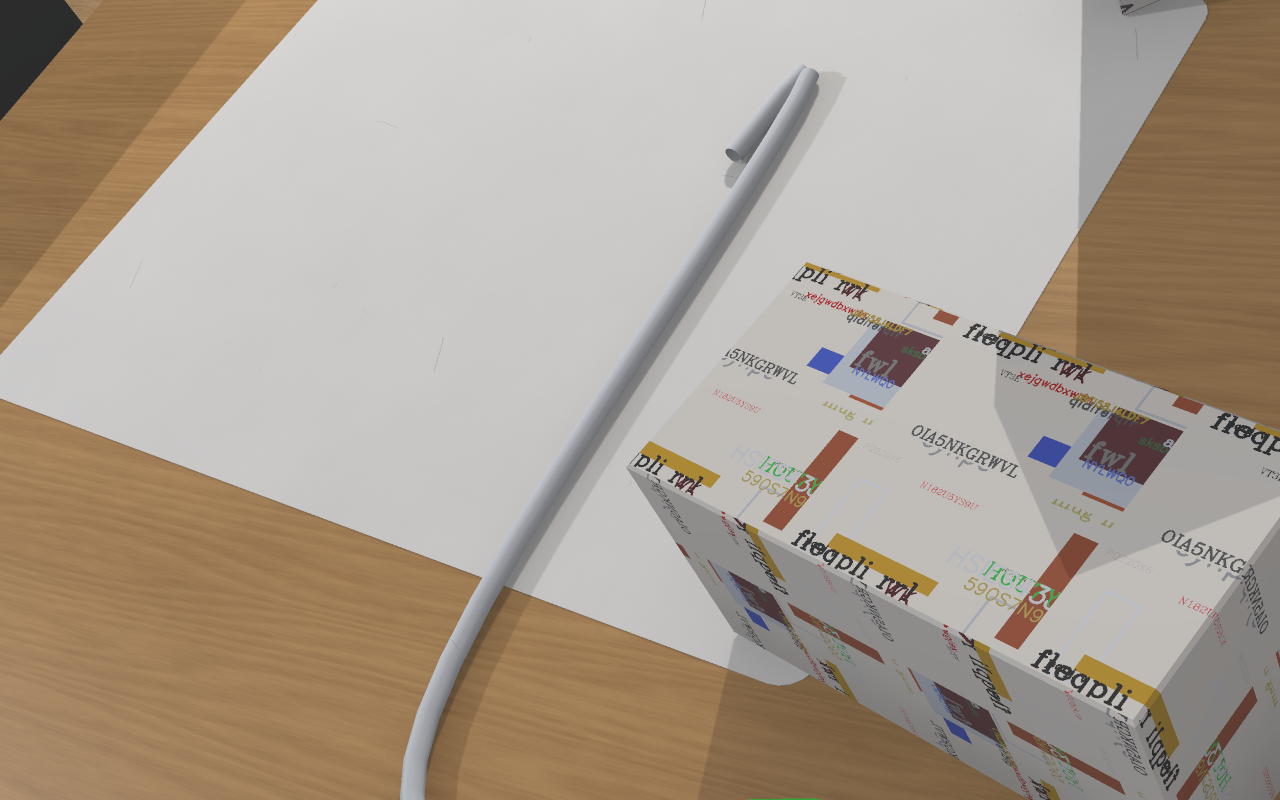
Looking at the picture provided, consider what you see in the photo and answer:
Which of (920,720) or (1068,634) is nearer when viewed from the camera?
(1068,634)

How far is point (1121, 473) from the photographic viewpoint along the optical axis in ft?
1.120

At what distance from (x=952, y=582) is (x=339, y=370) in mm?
282

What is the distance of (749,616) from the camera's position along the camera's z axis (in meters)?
0.421

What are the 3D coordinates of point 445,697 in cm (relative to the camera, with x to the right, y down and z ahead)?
(-5.0, 7.6, 46.2)

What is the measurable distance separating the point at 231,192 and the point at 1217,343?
37.5 cm

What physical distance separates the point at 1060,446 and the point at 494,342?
237 mm

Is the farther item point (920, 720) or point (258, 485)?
point (258, 485)

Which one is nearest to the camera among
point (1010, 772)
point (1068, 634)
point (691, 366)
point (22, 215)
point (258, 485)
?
point (1068, 634)

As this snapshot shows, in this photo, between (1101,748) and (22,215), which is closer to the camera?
(1101,748)

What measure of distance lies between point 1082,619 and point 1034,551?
18 millimetres

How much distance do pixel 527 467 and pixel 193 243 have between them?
21.0 cm

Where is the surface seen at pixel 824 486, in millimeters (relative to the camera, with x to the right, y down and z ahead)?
(38, 18, 369)

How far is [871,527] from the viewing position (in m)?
0.357

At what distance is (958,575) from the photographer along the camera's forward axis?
0.341m

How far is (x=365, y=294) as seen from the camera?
1.945 ft

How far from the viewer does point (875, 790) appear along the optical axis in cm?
39.9

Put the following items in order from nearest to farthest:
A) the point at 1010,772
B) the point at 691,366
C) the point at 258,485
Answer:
the point at 1010,772
the point at 691,366
the point at 258,485

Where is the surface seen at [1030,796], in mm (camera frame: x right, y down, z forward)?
(82, 83, 379)

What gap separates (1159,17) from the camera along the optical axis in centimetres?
52.4

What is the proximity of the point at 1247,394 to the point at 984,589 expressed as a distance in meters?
0.125

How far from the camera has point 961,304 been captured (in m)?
0.482

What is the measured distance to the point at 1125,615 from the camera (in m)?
0.321
